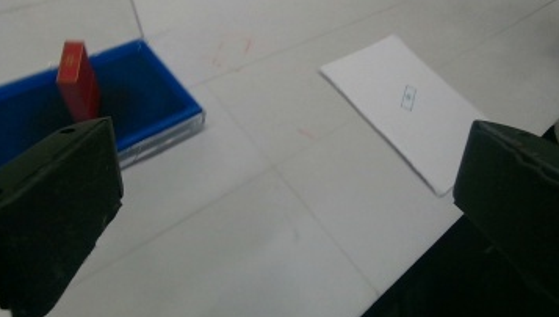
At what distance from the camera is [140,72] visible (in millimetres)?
244

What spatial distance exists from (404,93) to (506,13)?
0.807 ft

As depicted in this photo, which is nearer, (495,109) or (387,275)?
(387,275)

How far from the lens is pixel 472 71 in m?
0.36

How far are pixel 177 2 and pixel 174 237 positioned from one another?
0.23 m

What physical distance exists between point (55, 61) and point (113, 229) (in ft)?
0.48

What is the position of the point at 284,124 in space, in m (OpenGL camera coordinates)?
(0.003, 0.026, -0.266)

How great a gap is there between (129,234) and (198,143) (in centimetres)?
7.7

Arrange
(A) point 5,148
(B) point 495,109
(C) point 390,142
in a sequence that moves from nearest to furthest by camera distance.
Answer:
(A) point 5,148
(C) point 390,142
(B) point 495,109

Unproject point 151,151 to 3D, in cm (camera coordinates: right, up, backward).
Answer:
(-8.7, 0.5, -22.7)

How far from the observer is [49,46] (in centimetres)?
25.7

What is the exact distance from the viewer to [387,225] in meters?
0.24

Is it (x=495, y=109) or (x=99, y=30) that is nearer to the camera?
(x=99, y=30)

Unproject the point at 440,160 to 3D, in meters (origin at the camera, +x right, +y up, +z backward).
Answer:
(0.130, -0.002, -0.279)

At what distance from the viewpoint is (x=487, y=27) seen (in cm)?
41.1

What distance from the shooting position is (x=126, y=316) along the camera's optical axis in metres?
0.17

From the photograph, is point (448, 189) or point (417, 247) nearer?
point (417, 247)

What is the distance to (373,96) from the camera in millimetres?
302

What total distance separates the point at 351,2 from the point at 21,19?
316 mm

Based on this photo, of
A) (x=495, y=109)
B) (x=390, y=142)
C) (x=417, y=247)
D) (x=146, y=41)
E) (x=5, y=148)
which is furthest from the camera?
(x=495, y=109)

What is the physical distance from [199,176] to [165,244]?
50 millimetres

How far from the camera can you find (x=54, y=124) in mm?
206

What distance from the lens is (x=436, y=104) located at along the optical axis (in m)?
0.32
